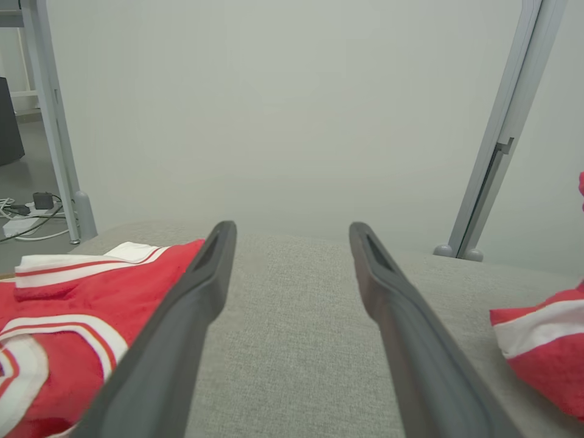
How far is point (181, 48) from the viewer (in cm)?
61.6

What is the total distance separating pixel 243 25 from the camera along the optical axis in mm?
576

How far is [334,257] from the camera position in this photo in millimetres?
396

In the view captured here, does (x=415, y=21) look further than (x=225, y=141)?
No

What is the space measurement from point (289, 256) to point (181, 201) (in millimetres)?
490

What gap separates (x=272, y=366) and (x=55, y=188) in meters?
1.602

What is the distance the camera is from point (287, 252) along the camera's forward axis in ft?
1.296

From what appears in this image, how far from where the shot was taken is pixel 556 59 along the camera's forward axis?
0.496 m

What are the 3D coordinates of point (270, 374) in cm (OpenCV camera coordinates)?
(-1.6, 11.8, 22.8)

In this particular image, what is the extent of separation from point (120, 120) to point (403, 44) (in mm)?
650

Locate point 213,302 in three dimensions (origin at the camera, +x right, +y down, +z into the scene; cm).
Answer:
(-2.1, 2.3, 8.2)

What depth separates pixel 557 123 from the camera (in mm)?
537

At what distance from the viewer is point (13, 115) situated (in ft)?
5.235

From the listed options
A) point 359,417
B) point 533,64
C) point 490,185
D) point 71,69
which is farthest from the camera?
point 71,69

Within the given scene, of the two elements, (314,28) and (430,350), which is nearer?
(430,350)

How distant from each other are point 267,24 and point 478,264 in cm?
56.5

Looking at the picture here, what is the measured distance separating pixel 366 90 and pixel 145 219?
0.653m

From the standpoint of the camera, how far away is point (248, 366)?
23.4 centimetres

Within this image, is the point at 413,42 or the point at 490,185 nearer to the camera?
the point at 413,42

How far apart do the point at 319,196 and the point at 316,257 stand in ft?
1.075

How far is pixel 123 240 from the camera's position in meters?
0.422

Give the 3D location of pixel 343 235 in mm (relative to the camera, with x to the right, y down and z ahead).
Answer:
(126, 40, 724)

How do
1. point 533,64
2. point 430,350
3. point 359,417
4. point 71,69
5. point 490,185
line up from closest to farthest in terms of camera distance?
point 430,350 → point 359,417 → point 533,64 → point 490,185 → point 71,69
